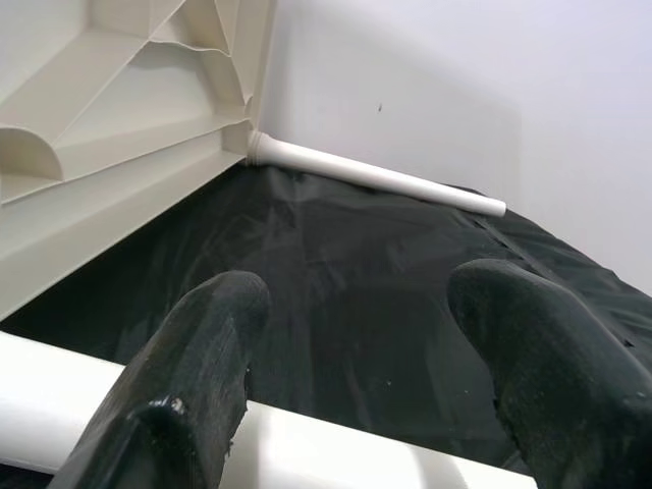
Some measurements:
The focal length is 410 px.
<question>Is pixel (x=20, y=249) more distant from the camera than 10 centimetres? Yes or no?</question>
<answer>yes</answer>
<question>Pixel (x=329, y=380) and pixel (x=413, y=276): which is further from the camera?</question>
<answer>pixel (x=413, y=276)</answer>
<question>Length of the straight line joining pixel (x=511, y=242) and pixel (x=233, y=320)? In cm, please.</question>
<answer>48.6 centimetres</answer>
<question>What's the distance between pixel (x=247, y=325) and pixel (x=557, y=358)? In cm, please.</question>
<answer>5.6 centimetres</answer>
